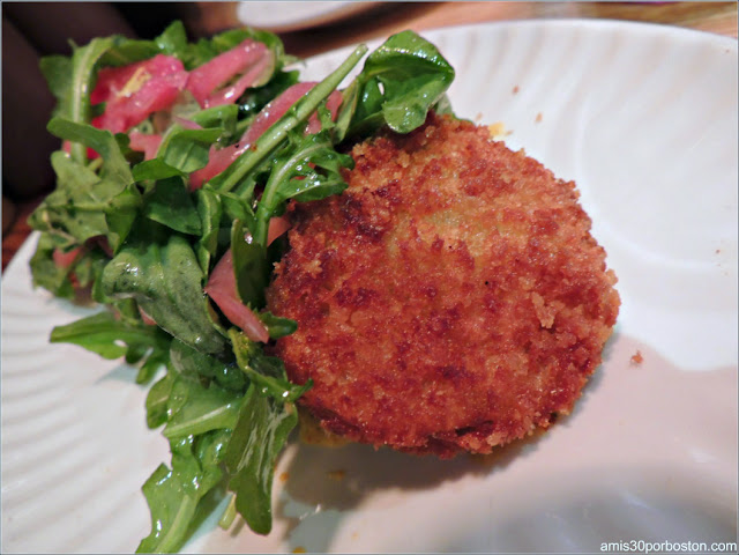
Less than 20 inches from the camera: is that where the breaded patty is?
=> Yes.
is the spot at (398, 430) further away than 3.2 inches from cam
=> Yes.
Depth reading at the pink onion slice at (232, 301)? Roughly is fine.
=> 6 inches.
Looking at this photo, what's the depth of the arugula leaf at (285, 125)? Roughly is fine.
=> 7 inches.
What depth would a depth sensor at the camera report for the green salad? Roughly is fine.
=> 7 inches.
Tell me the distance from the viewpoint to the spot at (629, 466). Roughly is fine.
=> 6 inches.
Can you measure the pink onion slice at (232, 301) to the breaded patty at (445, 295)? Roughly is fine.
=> 2 inches.
